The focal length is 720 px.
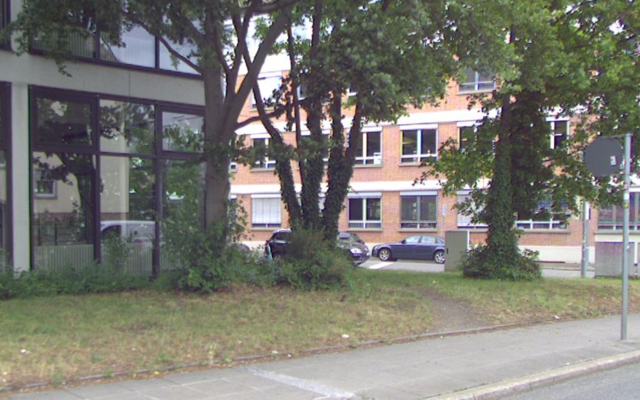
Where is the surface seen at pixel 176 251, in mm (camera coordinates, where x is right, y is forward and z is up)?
(-2521, 12490, -861)

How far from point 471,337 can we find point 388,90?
11.7ft

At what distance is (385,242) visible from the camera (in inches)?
1499

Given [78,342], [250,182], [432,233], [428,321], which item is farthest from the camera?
[250,182]

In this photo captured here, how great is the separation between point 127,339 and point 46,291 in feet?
14.9

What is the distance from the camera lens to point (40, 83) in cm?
1238

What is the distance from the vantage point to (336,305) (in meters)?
11.2

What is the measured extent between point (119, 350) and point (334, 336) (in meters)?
2.98

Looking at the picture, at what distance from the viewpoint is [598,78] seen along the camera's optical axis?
1667cm

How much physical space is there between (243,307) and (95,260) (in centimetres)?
395

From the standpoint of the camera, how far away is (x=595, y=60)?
625 inches

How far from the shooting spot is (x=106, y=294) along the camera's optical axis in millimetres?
11543

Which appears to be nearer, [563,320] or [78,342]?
[78,342]

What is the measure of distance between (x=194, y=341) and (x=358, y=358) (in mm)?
1873

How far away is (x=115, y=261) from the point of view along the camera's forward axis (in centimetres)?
1347

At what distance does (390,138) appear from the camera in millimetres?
43033

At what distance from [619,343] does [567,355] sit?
1.57m

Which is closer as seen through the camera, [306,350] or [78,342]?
[78,342]

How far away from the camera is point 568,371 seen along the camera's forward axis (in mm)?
8466

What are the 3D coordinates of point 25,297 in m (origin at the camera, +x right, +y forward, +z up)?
(-4.69, 10.96, -1.49)

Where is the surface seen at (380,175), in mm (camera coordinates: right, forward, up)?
(3401, 43197, 1329)

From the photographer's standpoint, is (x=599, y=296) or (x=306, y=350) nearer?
(x=306, y=350)

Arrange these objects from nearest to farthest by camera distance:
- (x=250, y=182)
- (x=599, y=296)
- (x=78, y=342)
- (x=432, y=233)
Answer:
(x=78, y=342) → (x=599, y=296) → (x=432, y=233) → (x=250, y=182)
